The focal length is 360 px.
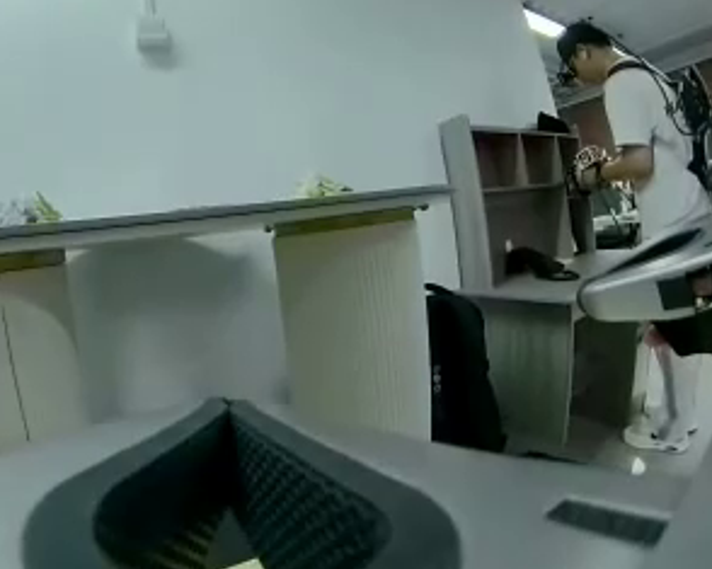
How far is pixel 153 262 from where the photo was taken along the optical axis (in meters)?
0.756

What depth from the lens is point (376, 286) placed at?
0.623 meters

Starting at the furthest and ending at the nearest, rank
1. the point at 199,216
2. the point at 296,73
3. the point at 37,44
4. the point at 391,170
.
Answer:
the point at 391,170, the point at 296,73, the point at 37,44, the point at 199,216

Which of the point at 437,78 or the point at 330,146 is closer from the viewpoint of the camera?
the point at 330,146

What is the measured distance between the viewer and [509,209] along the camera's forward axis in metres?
1.669

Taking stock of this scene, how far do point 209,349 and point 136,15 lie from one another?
3.202 ft

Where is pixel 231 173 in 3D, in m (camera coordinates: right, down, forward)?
(-0.333, -0.308, 0.936)

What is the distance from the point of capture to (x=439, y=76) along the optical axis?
1496 millimetres

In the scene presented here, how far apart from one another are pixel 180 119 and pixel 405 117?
2.850ft

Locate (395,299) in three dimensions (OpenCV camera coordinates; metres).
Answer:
(0.066, 0.024, 0.637)

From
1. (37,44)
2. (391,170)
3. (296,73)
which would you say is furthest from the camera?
(391,170)

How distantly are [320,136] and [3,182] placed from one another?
0.939 m

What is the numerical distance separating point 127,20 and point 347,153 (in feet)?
2.668

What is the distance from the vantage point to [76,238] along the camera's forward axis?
0.289 meters

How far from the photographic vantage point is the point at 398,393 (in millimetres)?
661

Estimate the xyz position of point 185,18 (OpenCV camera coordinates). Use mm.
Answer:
(-452, -793, 818)

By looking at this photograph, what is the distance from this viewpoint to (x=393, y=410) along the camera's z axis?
66.0cm

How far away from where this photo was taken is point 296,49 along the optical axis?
1060mm

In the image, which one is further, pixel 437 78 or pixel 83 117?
pixel 437 78

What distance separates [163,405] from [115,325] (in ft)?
0.787

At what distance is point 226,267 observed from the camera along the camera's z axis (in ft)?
2.865

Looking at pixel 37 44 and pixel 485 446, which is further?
pixel 485 446

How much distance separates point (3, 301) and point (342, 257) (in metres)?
0.497
